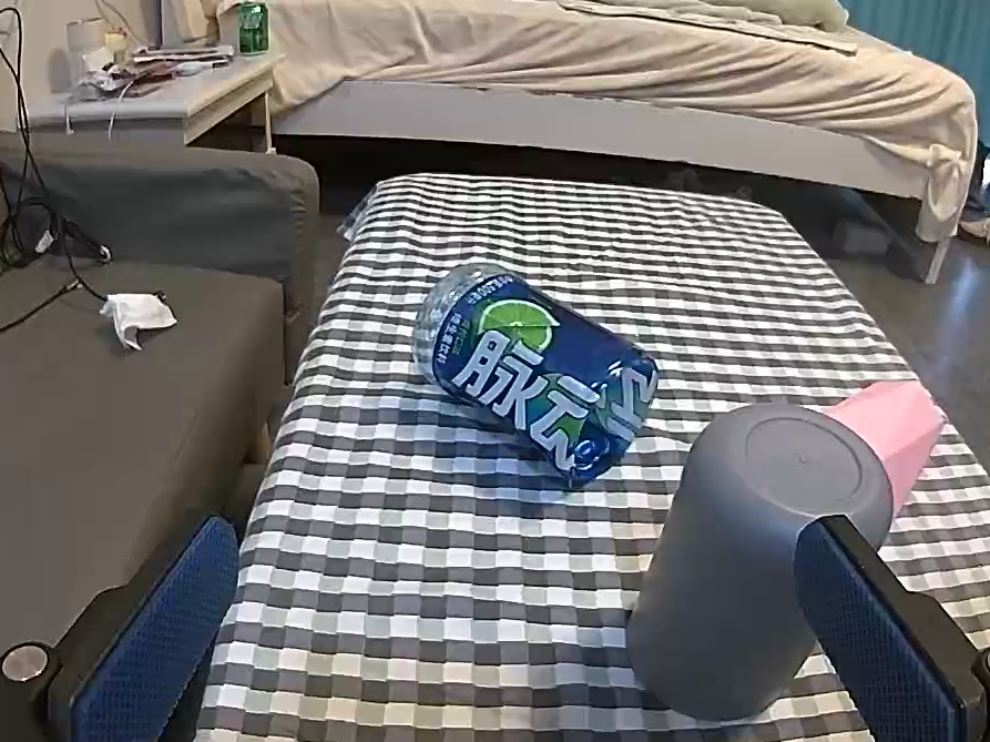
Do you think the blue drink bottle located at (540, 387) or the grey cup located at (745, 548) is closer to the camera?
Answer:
The grey cup
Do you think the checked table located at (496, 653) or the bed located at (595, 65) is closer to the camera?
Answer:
The checked table
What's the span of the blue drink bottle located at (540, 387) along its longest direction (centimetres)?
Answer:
About 12.2 cm
